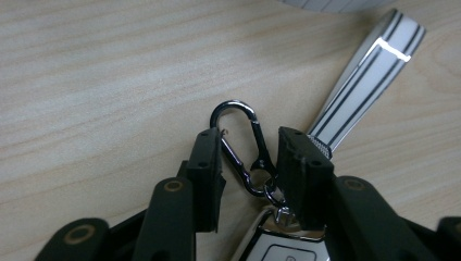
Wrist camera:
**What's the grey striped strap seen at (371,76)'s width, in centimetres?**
2.0 cm

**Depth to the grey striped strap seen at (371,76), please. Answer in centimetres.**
10.3 cm

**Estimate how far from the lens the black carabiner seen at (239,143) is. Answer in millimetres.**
112 mm

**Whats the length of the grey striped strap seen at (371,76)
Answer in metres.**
0.063 m

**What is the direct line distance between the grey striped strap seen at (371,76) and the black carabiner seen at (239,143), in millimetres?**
65 mm

